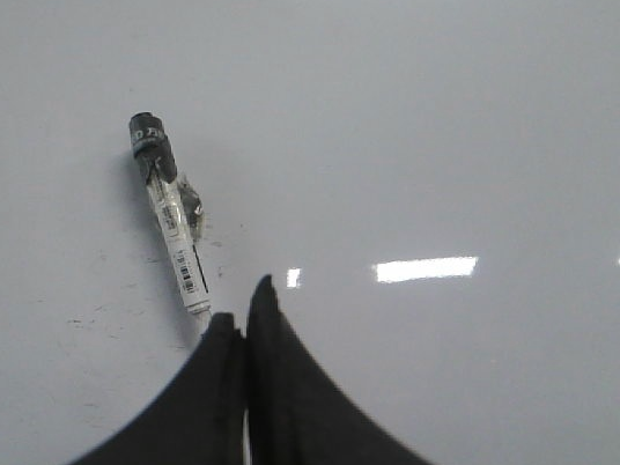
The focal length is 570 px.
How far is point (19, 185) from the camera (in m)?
0.338
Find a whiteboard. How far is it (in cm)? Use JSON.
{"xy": [458, 145], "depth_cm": 34.4}
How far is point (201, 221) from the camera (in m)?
0.341
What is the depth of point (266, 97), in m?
0.346
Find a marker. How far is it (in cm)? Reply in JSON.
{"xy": [175, 231], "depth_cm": 32.1}
